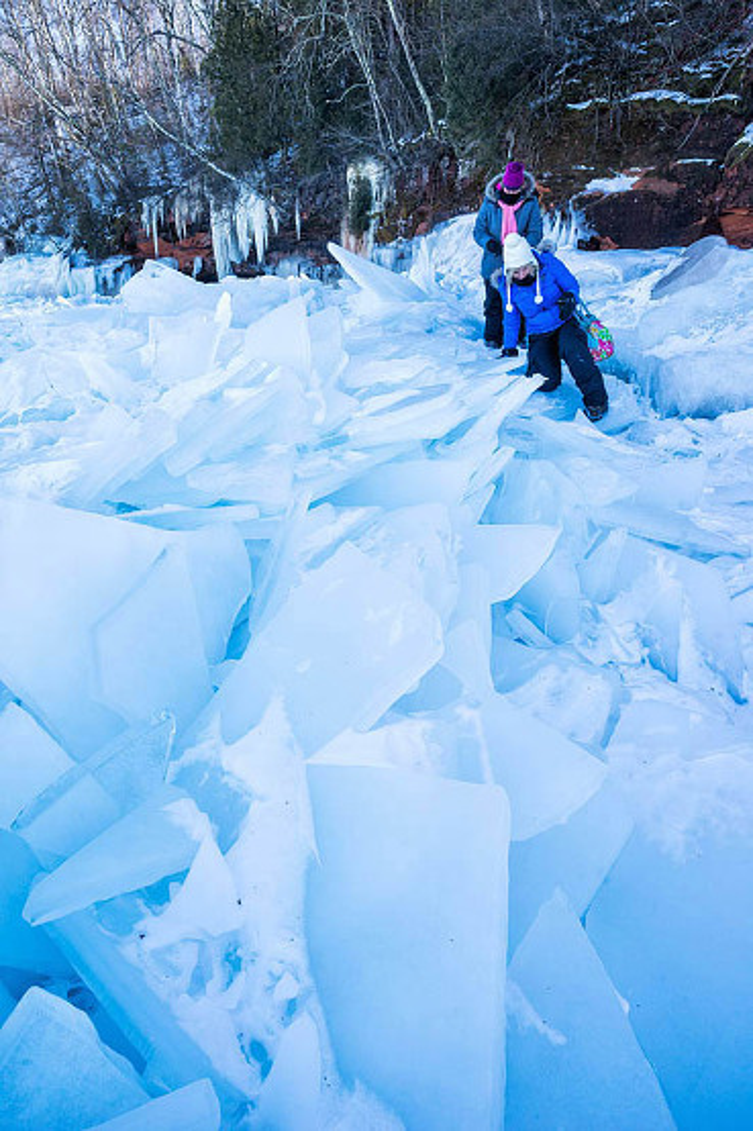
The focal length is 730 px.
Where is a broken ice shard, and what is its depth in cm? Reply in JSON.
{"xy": [413, 940], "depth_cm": 185.9}
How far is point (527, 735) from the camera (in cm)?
215.7
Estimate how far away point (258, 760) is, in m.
2.092
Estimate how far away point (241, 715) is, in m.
2.174
